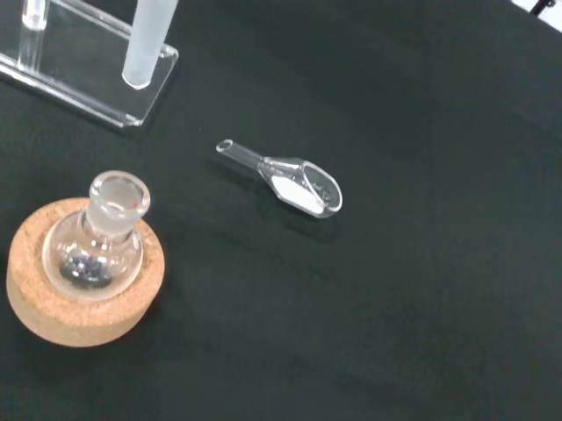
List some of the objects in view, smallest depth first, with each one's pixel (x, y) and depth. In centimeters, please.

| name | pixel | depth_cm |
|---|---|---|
| clear glass vial | [94, 253] | 26.8 |
| clear acrylic rack | [72, 52] | 40.0 |
| glass weighing funnel | [299, 183] | 41.2 |

